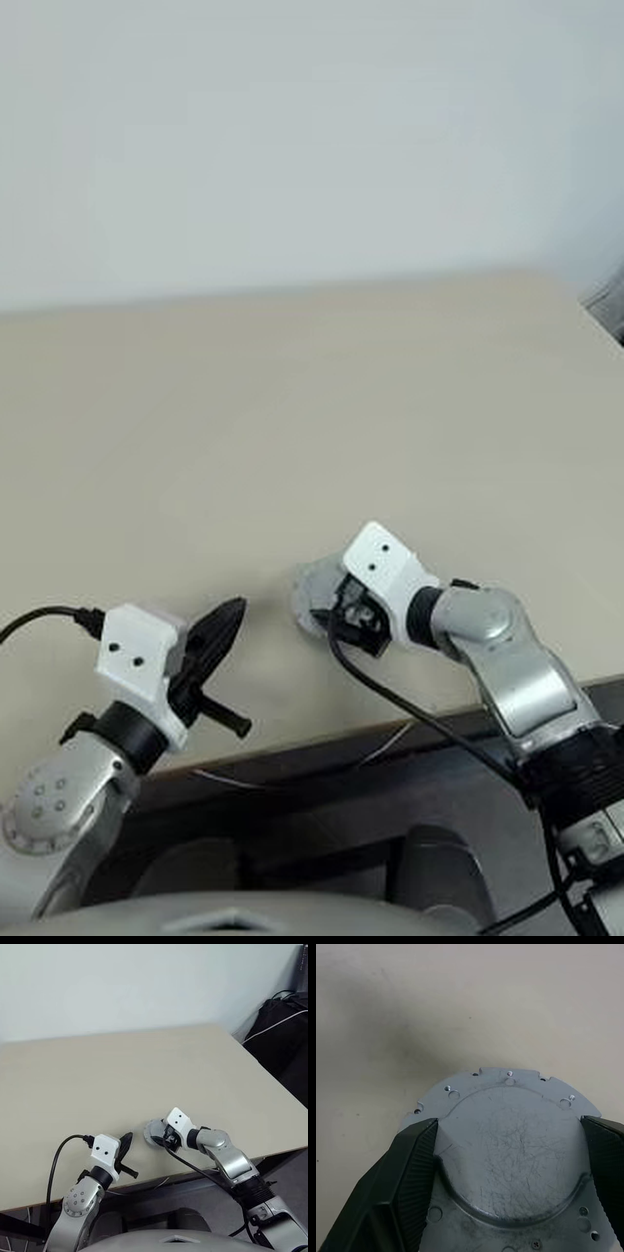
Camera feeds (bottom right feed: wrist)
Question: In this picture, how far from the camera is the lid located at 510,1156? Measure in cm.
Answer: Approx. 9 centimeters.

Question: Where along the depth axis is the surface at 567,1197, counting from the camera? Measure in cm.
Answer: Approx. 8 centimeters.

Question: So how far away from us is the surface at 532,1088 in this picture? Measure in cm.
Answer: Approx. 11 centimeters.

Question: How far is the surface at 511,1117 from where the picture was taken? Measure in cm.
Answer: Approx. 10 centimeters.

Question: Depth check: which is nearer the camera, the surface at 572,1235 or the surface at 438,1012?
Answer: The surface at 572,1235.

Question: Estimate the distance that separates the surface at 511,1117 and the surface at 532,1088. Measure in cm.
Answer: Approx. 2 centimeters.

Question: Check if the surface at 424,1029 is closer to camera than the surface at 491,1207. Write 1 for yes and 0 for no.
Answer: 0

Question: How distant is the surface at 424,1029 from the lid located at 510,1156? Measure in cm.
Answer: Approx. 11 centimeters.

